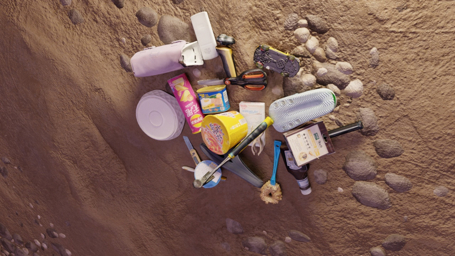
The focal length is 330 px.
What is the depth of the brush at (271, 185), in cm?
116.4
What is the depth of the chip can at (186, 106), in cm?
115.9
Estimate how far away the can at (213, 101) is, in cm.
112.7
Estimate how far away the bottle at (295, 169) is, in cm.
111.3
